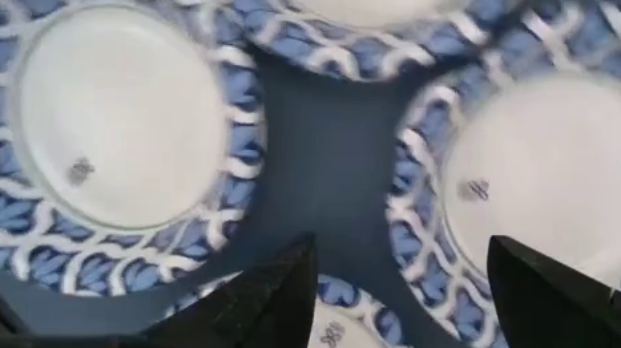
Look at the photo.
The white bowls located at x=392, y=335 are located 11.0 cm from the end effector's fingertips.
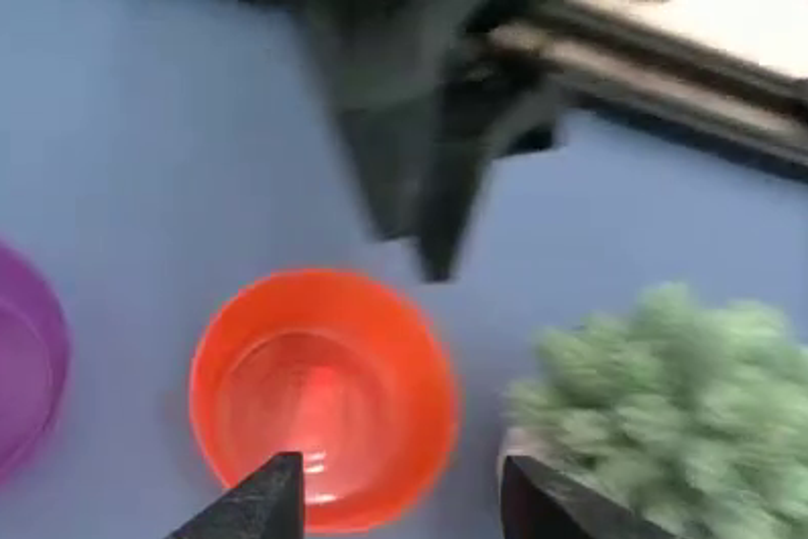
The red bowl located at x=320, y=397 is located 24.0 cm from the end effector's fingertips.
